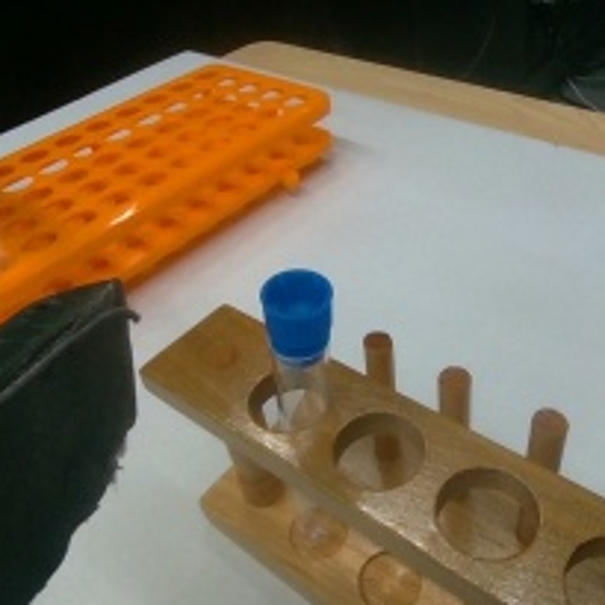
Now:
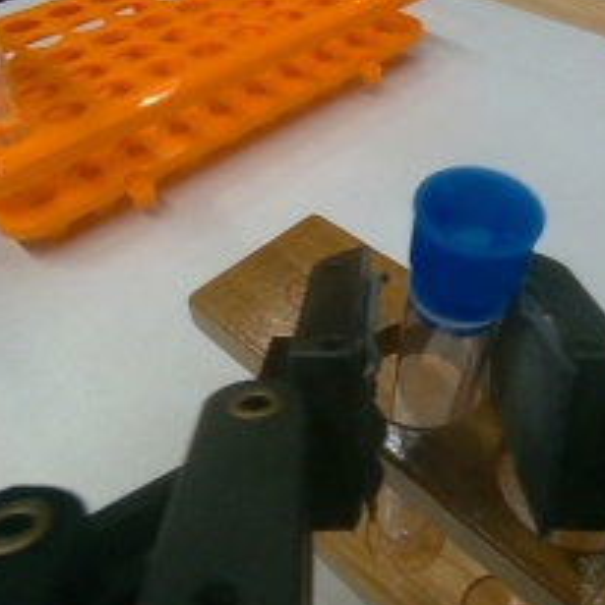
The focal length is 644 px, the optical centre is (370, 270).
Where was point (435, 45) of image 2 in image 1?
[345, 148]
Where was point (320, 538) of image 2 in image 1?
[257, 544]
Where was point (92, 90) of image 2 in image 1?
[62, 220]
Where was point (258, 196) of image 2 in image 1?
[203, 290]
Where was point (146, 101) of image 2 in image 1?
[107, 225]
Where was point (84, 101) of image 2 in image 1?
[56, 231]
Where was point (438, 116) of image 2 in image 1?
[348, 208]
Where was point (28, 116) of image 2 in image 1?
[11, 248]
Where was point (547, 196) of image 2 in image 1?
[436, 265]
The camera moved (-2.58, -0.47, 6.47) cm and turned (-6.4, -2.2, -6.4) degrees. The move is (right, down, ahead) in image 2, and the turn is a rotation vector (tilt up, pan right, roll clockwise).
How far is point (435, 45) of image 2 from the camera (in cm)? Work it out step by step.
Same point in image 1: (345, 148)
Lens distortion: small
Corrected for the turn = (345, 148) rotated by (6.4, 2.2, 6.4) degrees = (388, 71)
Parallax in x = 388 - 435 = -47 px
Pixels from centre = 388 - 370 = 18 px
Depth = (focal length · move right - pixels from centre · move ahead) / parallax = (644 · (-2.58) - 18 · 6.47) / (-47) = (-1661.52 - 116.46) / (-47) = -1777.98 / (-47) = 37.8 cm
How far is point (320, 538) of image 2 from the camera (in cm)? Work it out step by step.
Same point in image 1: (257, 544)
Lens distortion: small
Corrected for the turn = (257, 544) rotated by (6.4, 2.2, 6.4) degrees = (262, 449)
Parallax in y = 449 - 538 = -89 px
Pixels from centre = 449 - 270 = 179 px
Depth = (focal length · move down - pixels from centre · move ahead) / parallax = (644 · (-0.47) - 179 · 6.47) / (-89) = (-302.68 - 1158.13) / (-89) = -1460.81 / (-89) = 16.4 cm
